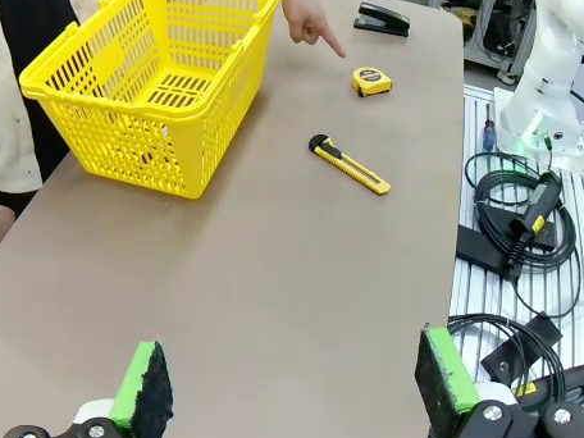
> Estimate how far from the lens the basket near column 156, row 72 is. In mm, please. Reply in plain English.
The range from the camera to the basket near column 156, row 72 is 772 millimetres.
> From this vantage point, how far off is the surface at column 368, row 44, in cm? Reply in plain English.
The estimated depth of the surface at column 368, row 44 from the camera is 88.9 centimetres.
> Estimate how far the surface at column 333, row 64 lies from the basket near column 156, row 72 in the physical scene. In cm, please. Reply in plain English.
In the real scene, the basket near column 156, row 72 and the surface at column 333, row 64 are separated by 32.7 centimetres, point to point.
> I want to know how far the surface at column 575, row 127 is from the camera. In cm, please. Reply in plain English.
The surface at column 575, row 127 appears at a camera distance of 88.1 centimetres.
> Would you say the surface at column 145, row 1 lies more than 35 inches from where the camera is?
No.
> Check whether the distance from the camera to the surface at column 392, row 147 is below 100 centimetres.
Yes.
